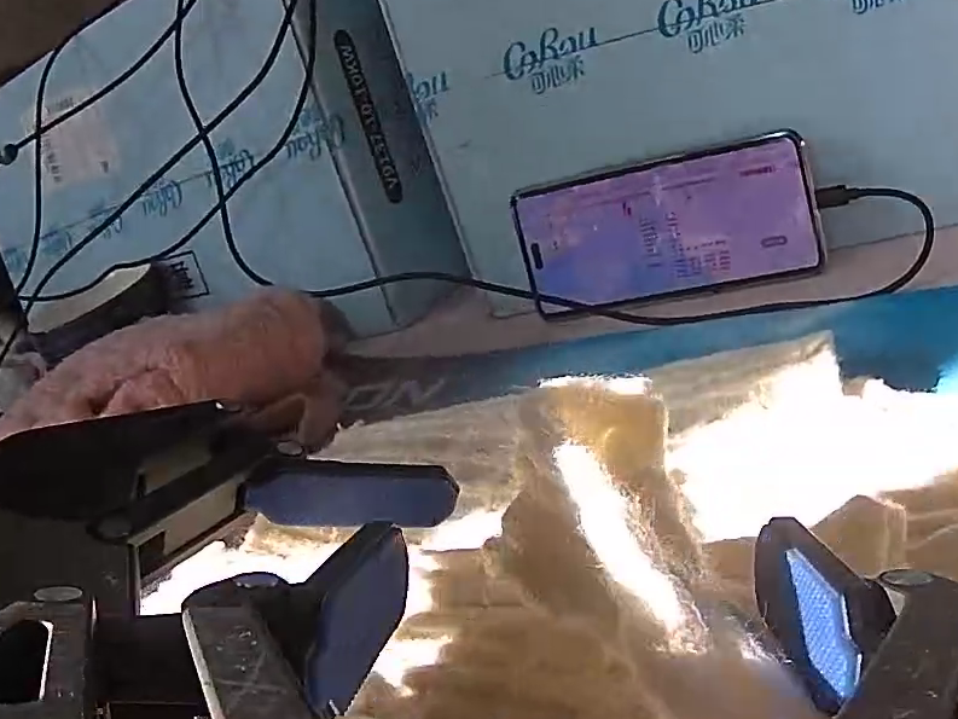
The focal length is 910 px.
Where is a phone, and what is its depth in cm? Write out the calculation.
Position in the image: (702, 219)
Edge pixels: (524, 260), (813, 198)
Size in the image = sqrt((813 - 524)**2 + (260 - 198)**2) = 296 px
Physical size ~ 15.5 cm
Depth = focal length * physical size / size in the image = 910 * 15.5 / 296 = 47.7 cm
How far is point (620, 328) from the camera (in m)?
0.45
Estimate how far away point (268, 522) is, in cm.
23.2
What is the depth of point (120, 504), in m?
0.19
